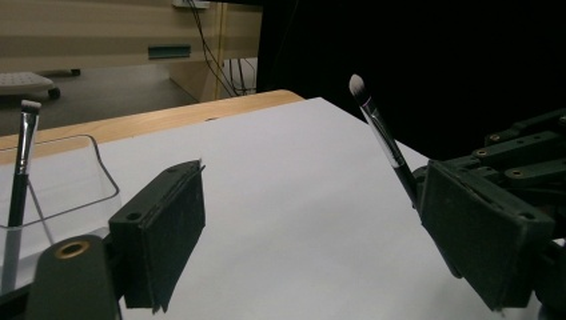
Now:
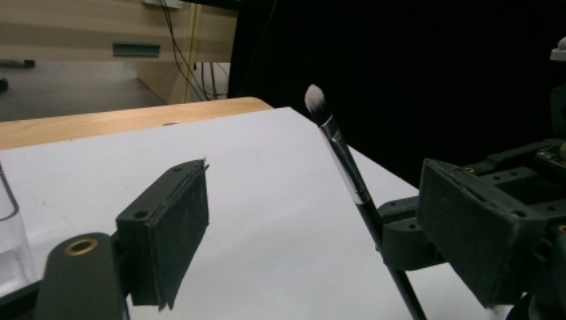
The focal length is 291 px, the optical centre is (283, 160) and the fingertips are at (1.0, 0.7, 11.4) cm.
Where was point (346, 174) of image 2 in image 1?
[385, 145]
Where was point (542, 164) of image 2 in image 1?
[564, 127]
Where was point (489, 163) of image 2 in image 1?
[514, 130]
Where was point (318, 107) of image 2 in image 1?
[359, 91]
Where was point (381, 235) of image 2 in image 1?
[416, 193]
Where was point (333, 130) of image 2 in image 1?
[371, 108]
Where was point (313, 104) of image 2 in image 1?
[355, 89]
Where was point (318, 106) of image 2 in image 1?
[359, 90]
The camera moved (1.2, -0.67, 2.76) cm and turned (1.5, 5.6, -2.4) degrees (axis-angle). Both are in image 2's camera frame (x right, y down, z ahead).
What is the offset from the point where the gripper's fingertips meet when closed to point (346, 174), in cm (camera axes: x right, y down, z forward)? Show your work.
In image 1: (385, 145)
Lens distortion: small
With the camera's turn undone = (385, 145) rotated by (-1.5, -5.6, 2.4) degrees = (354, 157)
Parallax in y = 157 − 174 = -17 px
Pixels from centre = 157 − 160 = -3 px
Depth = (focal length × move down − pixels from centre × move ahead) / parallax = (291 × (-0.67) − (-3) × 2.76) / (-17) = (-194.97 − (-8.28)) / (-17) = -186.69 / (-17) = 11.0 cm
Right of the camera = (x − centre x) × depth / focal length = (346 − 283) × 11.0 / 291 = 2.4 cm
Down from the camera = (y − centre y) × depth / focal length = (174 − 160) × 11.0 / 291 = 0.5 cm
Offset = (right, down, depth) − fingertips = (2.4, 0.5, 11.0) − (1.0, 0.7, 11.4) = (1.4, -0.2, -0.4) cm
Is that point where the fingertips would close? yes
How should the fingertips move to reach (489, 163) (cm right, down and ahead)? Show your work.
In image 1: (514, 130)
Lens distortion: small, but there's too little parallax to triangulate reliably
Depth by eye ≈ 16.3 cm
Right of the camera ≈ 11.7 cm
Down from the camera ≈ 0.2 cm
Offset = (right, down, depth) − fingertips = (11.7, 0.2, 16.3) − (1.0, 0.7, 11.4) = (10.7, -0.5, 4.9) cm
Is that point where the fingertips would close? no
